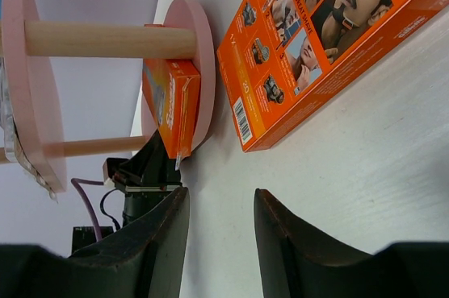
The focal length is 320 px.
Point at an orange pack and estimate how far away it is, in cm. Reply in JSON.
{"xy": [170, 80], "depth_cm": 32.3}
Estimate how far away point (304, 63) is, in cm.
17.4
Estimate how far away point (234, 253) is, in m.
0.351
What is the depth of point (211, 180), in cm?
39.6
